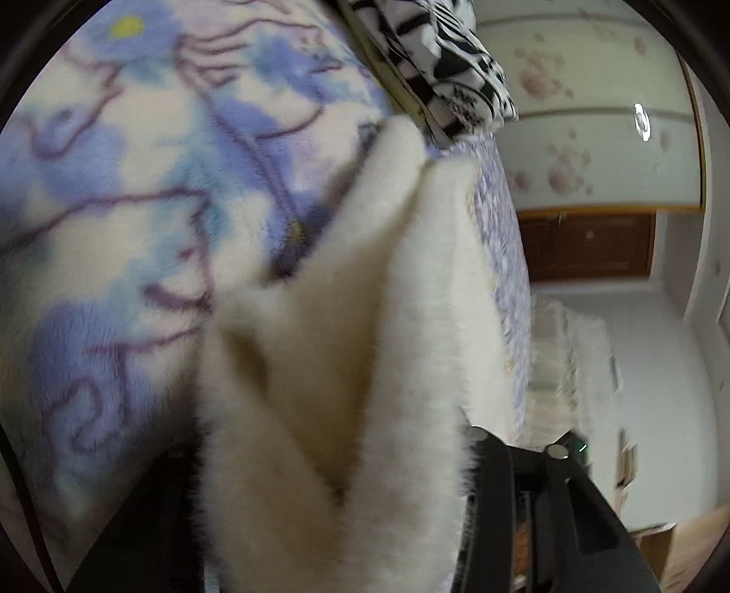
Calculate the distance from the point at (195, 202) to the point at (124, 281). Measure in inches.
About 1.1 inches, straight-line.
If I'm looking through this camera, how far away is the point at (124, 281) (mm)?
The camera is 46 millimeters from the point at (124, 281).
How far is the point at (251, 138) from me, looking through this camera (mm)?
I'd estimate 75 millimeters.
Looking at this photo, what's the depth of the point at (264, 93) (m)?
Around 0.076 meters.
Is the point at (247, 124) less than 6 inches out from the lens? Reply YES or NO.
YES.
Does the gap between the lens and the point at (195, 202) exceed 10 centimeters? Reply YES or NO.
NO.
